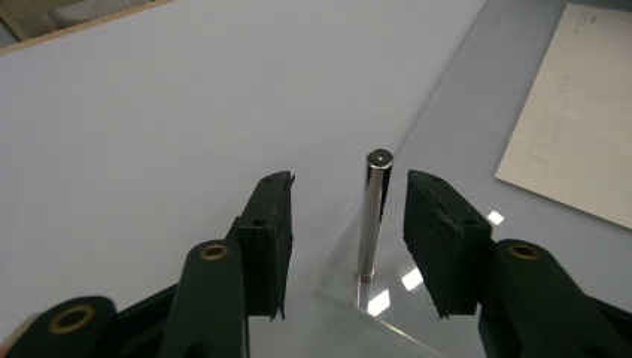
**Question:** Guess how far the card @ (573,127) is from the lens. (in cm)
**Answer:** 16.1 centimeters

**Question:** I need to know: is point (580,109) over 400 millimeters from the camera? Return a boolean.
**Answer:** False

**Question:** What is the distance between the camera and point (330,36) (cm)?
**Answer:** 23.6 centimeters

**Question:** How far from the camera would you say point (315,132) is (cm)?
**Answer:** 17.6 centimeters

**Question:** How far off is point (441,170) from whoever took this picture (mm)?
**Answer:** 152 millimeters

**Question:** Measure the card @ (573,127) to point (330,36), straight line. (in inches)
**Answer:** 6.3 inches

